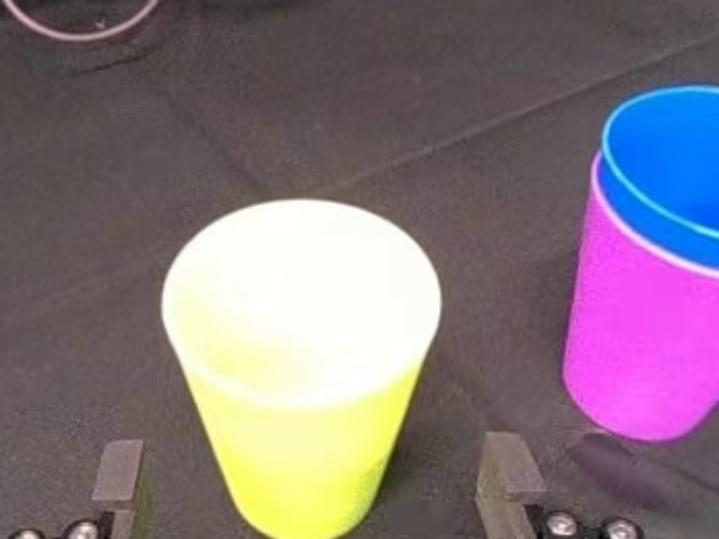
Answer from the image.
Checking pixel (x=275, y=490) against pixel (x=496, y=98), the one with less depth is pixel (x=275, y=490).
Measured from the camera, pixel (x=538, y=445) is 10in away.
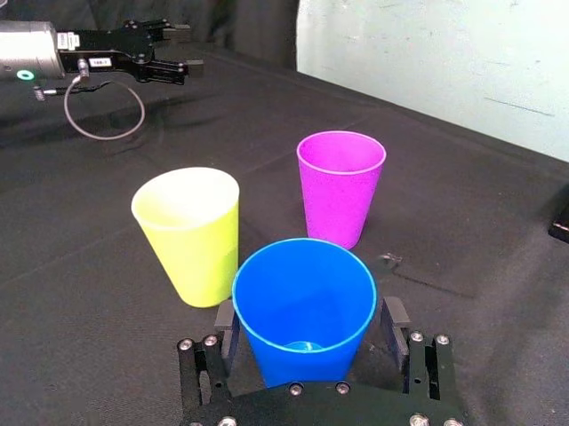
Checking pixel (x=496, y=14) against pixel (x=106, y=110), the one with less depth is pixel (x=106, y=110).
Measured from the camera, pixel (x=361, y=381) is 8in away.
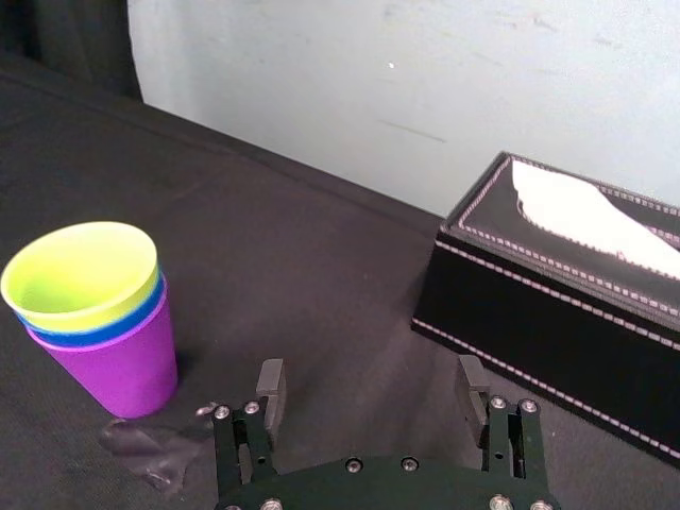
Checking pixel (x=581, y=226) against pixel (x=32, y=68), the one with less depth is pixel (x=581, y=226).
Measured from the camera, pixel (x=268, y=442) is 6in away.
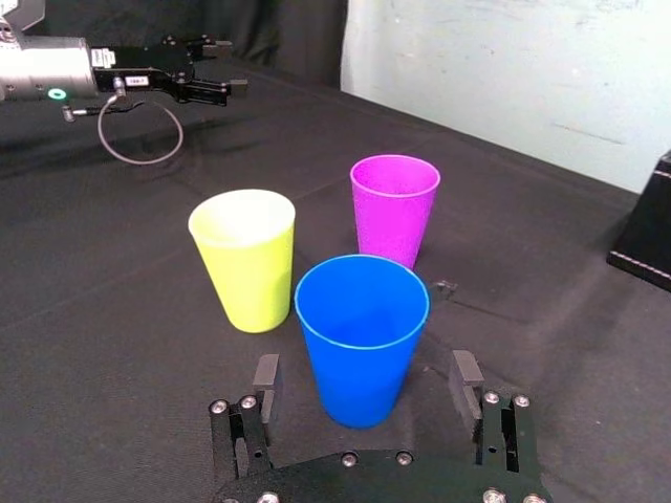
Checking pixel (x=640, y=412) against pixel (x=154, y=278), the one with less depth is pixel (x=640, y=412).
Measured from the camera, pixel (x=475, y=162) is 19in away.
